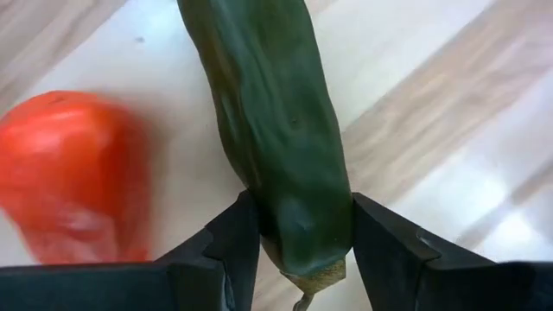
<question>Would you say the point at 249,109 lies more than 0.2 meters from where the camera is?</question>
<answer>No.</answer>
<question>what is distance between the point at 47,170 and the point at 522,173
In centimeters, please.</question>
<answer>20.3 centimeters.</answer>
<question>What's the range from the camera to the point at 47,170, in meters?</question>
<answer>0.073 meters.</answer>
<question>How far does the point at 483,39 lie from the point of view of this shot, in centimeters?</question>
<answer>12.2 centimeters.</answer>
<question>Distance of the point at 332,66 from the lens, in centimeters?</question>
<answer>11.3 centimeters.</answer>
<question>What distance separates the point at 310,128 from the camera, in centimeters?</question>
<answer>8.7 centimeters.</answer>
